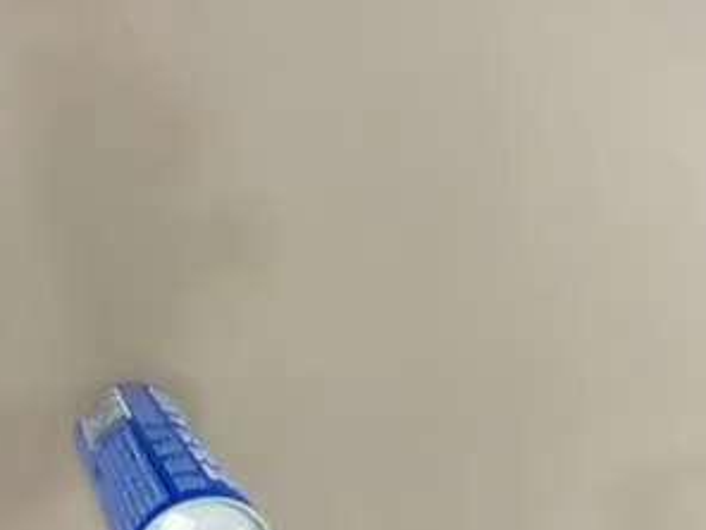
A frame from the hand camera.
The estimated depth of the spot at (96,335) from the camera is 15.0 inches.
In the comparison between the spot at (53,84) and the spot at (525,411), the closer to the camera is the spot at (53,84).
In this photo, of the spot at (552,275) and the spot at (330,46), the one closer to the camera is the spot at (330,46).
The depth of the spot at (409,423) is 18.2 inches.
